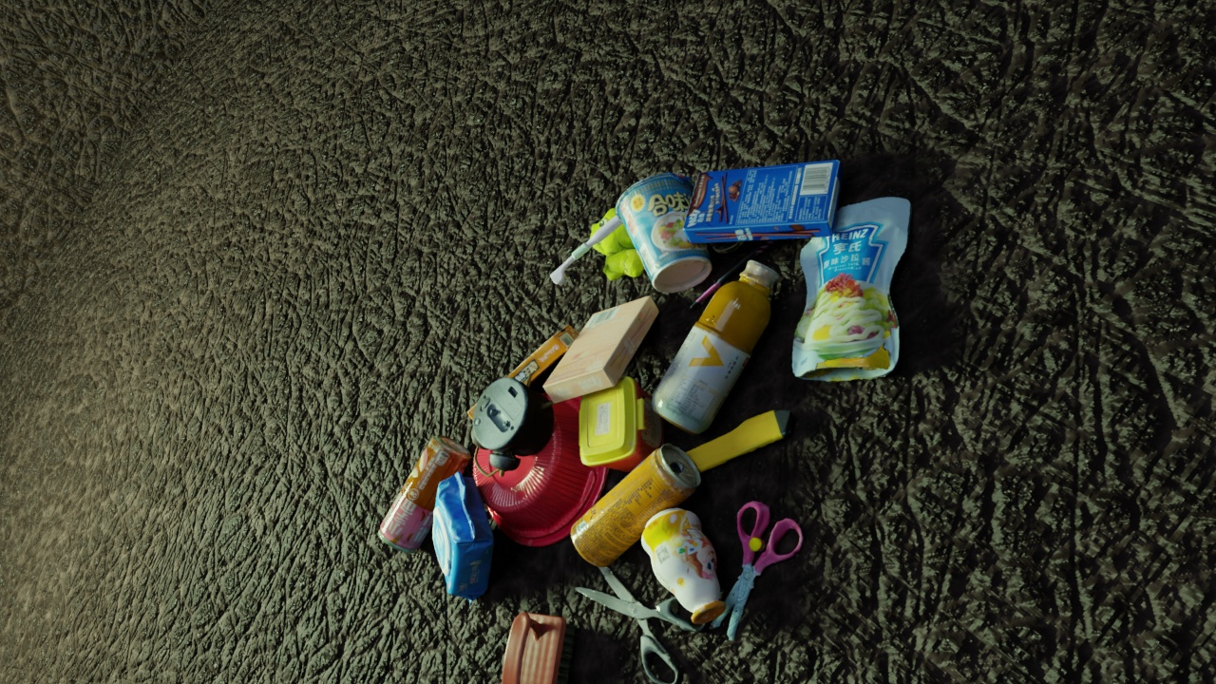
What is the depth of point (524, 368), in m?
1.058
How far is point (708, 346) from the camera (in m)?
0.877
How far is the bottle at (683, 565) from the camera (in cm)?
84.9
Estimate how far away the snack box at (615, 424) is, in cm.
94.2
